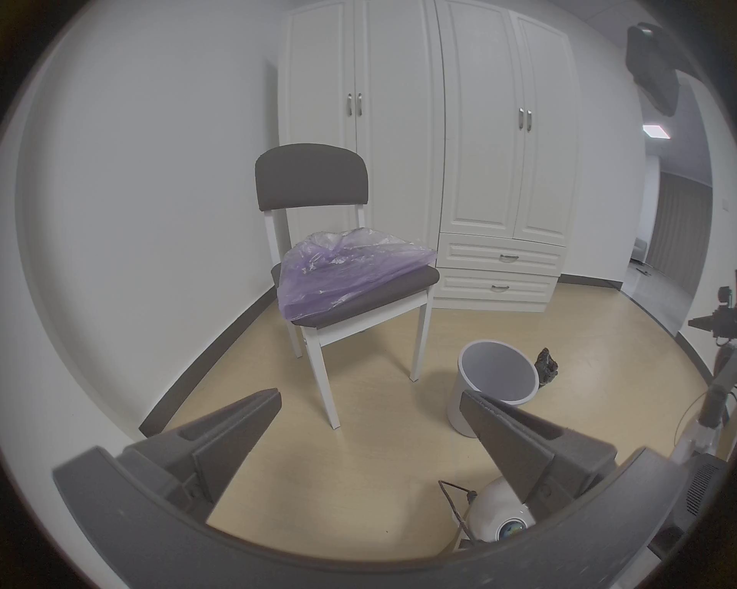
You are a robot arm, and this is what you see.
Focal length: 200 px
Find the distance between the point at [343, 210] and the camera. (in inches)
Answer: approximately 36.8 in
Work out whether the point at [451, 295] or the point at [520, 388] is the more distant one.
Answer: the point at [451, 295]
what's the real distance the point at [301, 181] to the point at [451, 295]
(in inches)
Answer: approximately 36.6 in
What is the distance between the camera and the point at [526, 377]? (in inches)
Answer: approximately 17.2 in
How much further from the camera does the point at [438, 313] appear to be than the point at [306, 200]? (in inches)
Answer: approximately 20.7 in
